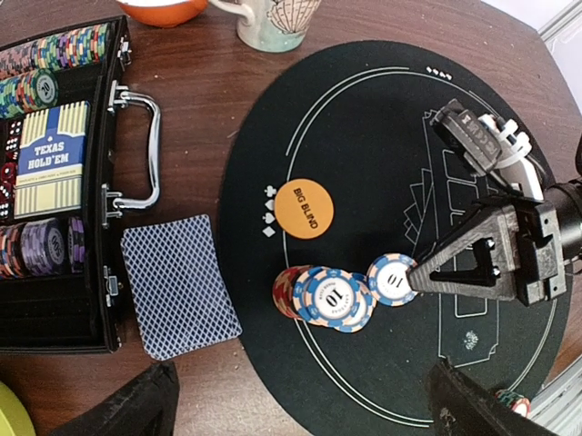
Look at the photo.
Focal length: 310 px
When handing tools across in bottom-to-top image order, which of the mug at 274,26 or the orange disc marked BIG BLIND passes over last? the mug
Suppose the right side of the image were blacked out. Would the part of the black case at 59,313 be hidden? no
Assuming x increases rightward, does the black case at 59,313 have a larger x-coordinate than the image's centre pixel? no
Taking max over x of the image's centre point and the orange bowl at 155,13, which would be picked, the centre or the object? the centre
